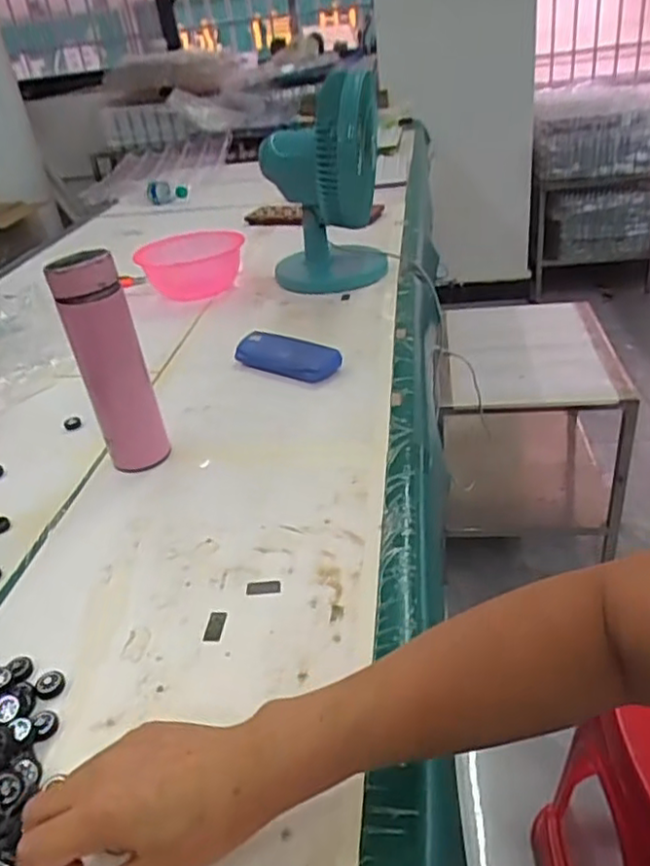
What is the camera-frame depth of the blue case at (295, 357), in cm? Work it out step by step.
Edge pixels: (238, 344), (339, 369)
True size across the view ≈ 13.8 cm
Size in the image = √((339 - 238)² + (369 - 344)²) = 104 px
Focal length ≈ 660 px
Depth = focal length × true size / size in the image = 660 × 13.8 / 104 = 87.6 cm
